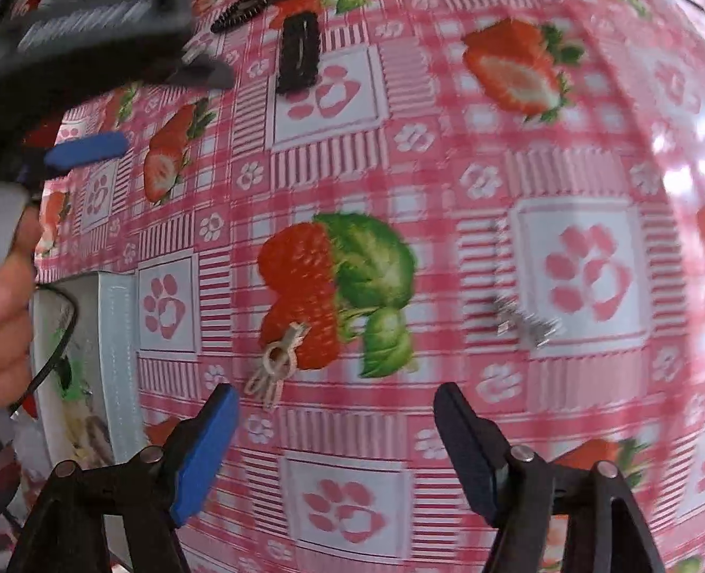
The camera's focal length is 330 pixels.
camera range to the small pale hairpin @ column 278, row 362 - 0.166 meters
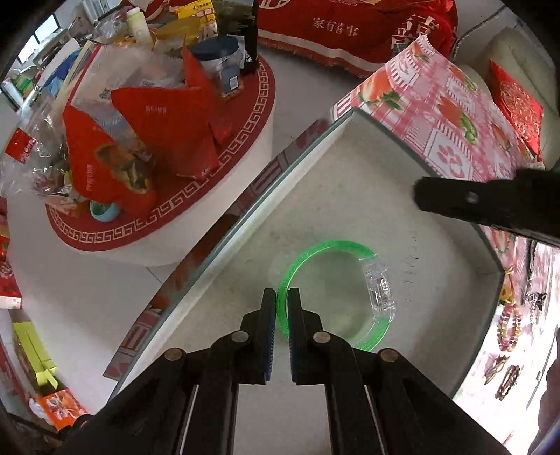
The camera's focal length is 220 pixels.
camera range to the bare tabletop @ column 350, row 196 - 0.154 meters
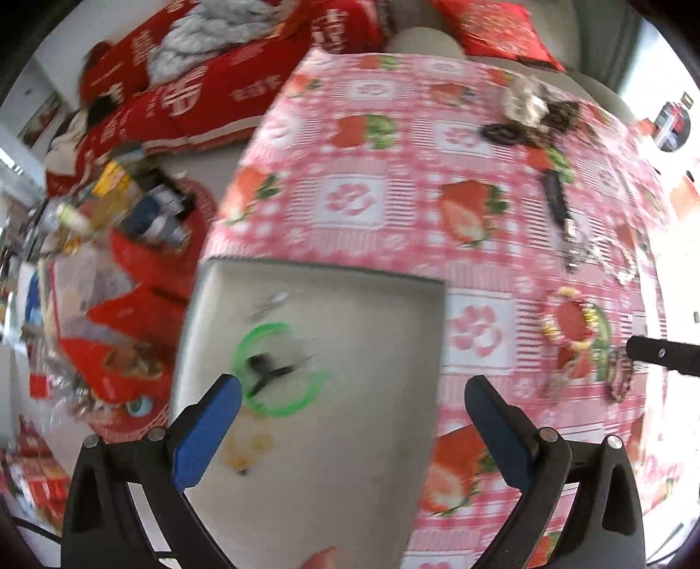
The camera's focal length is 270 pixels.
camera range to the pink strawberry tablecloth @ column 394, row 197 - 0.262 meters
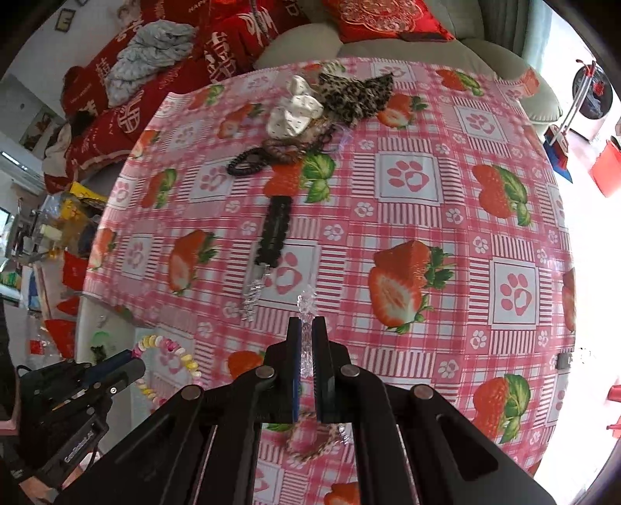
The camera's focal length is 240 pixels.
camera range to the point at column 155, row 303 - 0.280 meters
